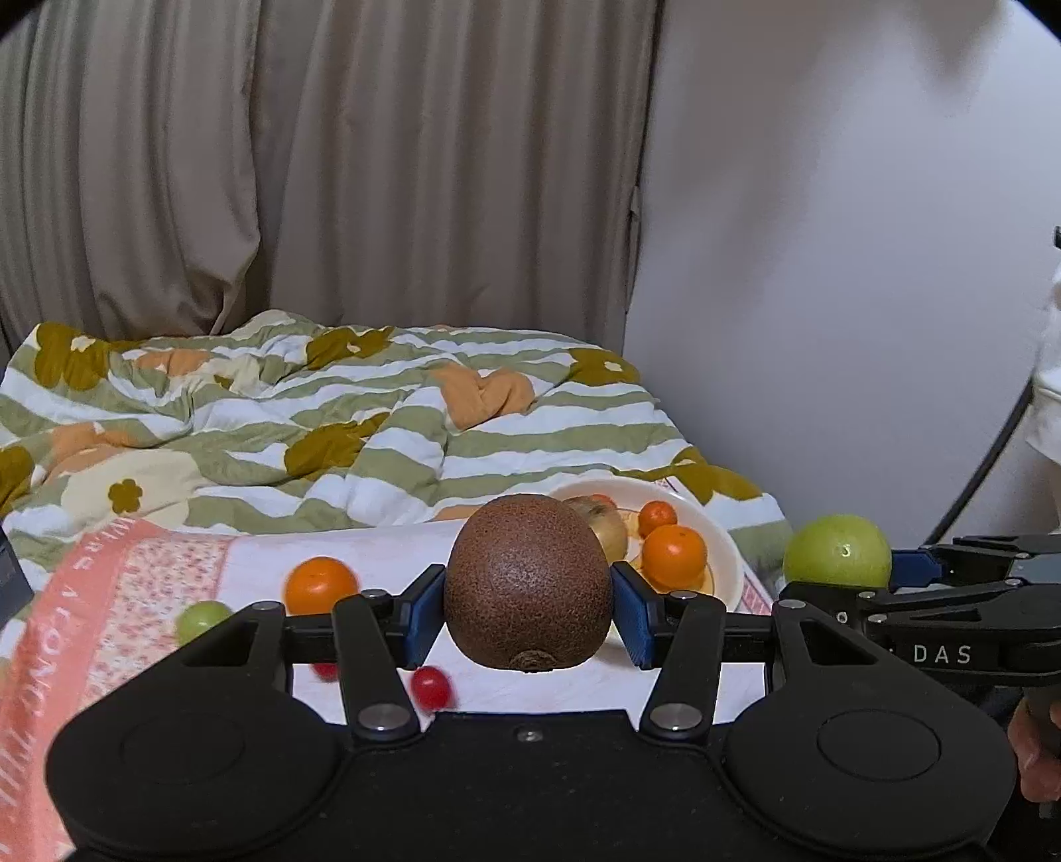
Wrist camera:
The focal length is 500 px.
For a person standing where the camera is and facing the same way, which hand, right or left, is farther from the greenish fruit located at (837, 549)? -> left
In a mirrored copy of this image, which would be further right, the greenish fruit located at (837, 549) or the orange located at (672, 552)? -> the orange
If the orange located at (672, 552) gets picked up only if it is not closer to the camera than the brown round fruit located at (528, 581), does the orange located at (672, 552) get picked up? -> yes
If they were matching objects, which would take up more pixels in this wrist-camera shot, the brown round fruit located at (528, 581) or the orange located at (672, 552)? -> the brown round fruit
